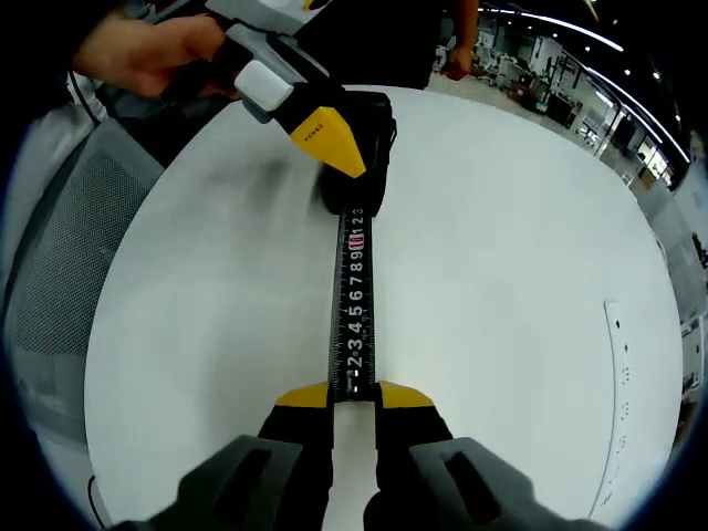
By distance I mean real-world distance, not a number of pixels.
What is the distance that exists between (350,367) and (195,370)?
0.366 feet

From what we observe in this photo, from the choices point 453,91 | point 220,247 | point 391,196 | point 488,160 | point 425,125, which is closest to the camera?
point 220,247

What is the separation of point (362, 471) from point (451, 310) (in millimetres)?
119

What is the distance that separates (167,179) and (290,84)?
0.27 m

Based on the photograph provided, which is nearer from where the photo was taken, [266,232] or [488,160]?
[266,232]

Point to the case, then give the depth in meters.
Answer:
[372, 186], 0.155 meters

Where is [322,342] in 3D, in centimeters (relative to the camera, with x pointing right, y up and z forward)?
(-2.2, -4.2, 13.8)

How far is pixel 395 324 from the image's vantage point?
0.14 m

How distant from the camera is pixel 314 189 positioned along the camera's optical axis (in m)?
0.20

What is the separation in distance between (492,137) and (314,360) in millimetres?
371

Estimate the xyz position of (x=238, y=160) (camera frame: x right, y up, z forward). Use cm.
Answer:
(-14.2, 13.4, 22.8)

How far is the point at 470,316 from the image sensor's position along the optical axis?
145 millimetres

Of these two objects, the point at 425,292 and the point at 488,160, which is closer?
the point at 425,292

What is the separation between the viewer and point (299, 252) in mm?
167

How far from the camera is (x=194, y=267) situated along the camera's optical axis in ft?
0.53

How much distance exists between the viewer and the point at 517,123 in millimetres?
322

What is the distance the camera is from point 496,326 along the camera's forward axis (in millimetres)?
141

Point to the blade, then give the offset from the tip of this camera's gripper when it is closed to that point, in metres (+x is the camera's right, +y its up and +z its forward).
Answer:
(354, 304), offset (-0.006, 0.045, 0.004)

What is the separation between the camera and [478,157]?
23.4 cm
